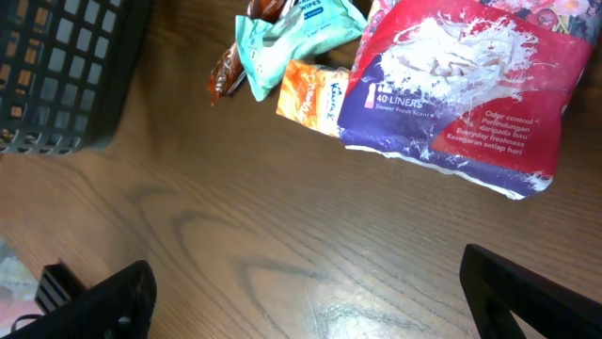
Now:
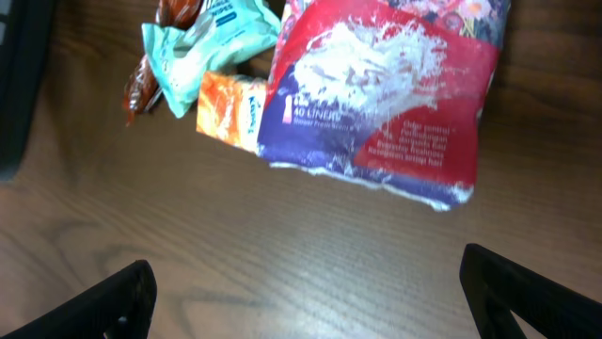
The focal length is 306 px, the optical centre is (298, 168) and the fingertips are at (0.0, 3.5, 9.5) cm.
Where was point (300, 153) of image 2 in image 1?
[379, 137]
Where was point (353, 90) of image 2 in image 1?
[437, 80]
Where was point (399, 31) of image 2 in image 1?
[488, 26]
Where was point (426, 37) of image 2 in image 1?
[517, 32]
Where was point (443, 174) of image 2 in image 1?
[522, 163]
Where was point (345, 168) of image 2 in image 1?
[422, 152]
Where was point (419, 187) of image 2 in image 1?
[495, 175]
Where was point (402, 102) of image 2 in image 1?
[487, 92]
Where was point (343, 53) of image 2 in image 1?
[430, 45]
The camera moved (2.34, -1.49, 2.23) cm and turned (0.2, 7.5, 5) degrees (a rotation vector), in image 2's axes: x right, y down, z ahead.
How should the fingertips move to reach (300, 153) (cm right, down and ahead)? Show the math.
Same point in image 1: (379, 137)
Lens distortion: small
With the camera's turn undone = (379, 137) rotated by (-0.2, -7.5, -5) degrees = (335, 134)
Parallax in x = 335 - 300 = 35 px
Pixels from centre = 335 - 298 = 37 px
Depth = (focal length * move right - pixels from centre * move ahead) / parallax = (306 * 2.34 - 37 * 2.23) / 35 = (716.04 - 82.51) / 35 = 633.53 / 35 = 18.1 cm
Right of the camera = (x - centre x) * depth / focal length = (300 - 298) * 18.1 / 306 = 0.1 cm
Down from the camera = (y - centre y) * depth / focal length = (153 - 168) * 18.1 / 306 = -0.9 cm
Offset = (right, down, depth) - fingertips = (0.1, -0.9, 18.1) - (0.0, 3.5, 9.5) = (0.1, -4.4, 8.6) cm
Between the fingers? no
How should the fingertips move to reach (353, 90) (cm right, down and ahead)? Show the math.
Same point in image 1: (437, 80)
Lens distortion: small
With the camera's turn undone = (437, 80) rotated by (-0.2, -7.5, -5) degrees = (383, 76)
Parallax in x = 383 - 353 = 30 px
Pixels from centre = 383 - 298 = 85 px
Depth = (focal length * move right - pixels from centre * move ahead) / parallax = (306 * 2.34 - 85 * 2.23) / 30 = (716.04 - 189.55) / 30 = 526.49 / 30 = 17.5 cm
Right of the camera = (x - centre x) * depth / focal length = (353 - 298) * 17.5 / 306 = 3.1 cm
Down from the camera = (y - centre y) * depth / focal length = (90 - 168) * 17.5 / 306 = -4.5 cm
Offset = (right, down, depth) - fingertips = (3.1, -4.5, 17.5) - (0.0, 3.5, 9.5) = (3.1, -8.0, 8.0) cm
Between the fingers? no
